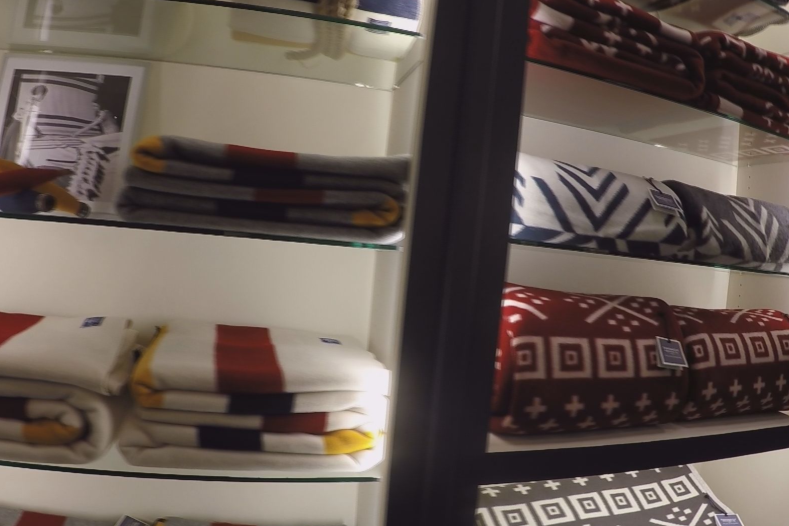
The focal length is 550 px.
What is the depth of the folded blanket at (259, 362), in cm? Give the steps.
Endpoints: (137, 360), (387, 373)
True size: about 35.8 cm
Size in the image = sqrt((387 - 137)^2 + (373 - 360)^2) = 250 px
Distance = focal length * true size / size in the image = 550 * 35.8 / 250 = 78.8 cm
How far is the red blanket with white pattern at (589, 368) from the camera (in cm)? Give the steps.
Endpoints: (493, 377), (688, 377)
True size: about 31.6 cm
Size in the image = 688 - 493 = 195 px
Distance = focal length * true size / size in the image = 550 * 31.6 / 195 = 89.1 cm
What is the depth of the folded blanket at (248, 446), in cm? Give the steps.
Endpoints: (118, 440), (376, 456)
True size: about 35.4 cm
Size in the image = sqrt((376 - 118)^2 + (456 - 440)^2) = 258 px
Distance = focal length * true size / size in the image = 550 * 35.4 / 258 = 75.5 cm
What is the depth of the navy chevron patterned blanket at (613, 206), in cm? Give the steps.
Endpoints: (513, 196), (684, 218)
True size: about 30.1 cm
Size in the image = sqrt((684 - 513)^2 + (218 - 196)^2) = 172 px
Distance = focal length * true size / size in the image = 550 * 30.1 / 172 = 96.2 cm
